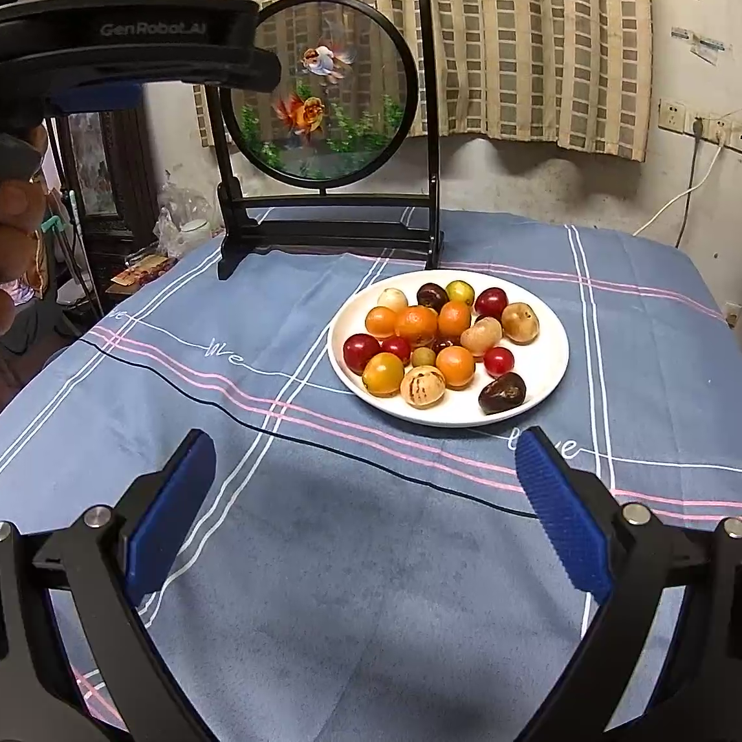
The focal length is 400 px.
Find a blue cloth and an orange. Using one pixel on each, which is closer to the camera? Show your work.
Blue cloth: at (335, 597), depth ≈ 23.3 cm
Orange: at (454, 360), depth ≈ 37.0 cm
Comparison: 23.3 < 37.0
Answer: blue cloth
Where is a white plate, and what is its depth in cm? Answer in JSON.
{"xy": [543, 358], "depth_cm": 39.0}
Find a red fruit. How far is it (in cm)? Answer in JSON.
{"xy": [360, 349], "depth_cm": 39.1}
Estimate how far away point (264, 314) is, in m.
0.523
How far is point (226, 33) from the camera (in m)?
0.079
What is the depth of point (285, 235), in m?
0.653
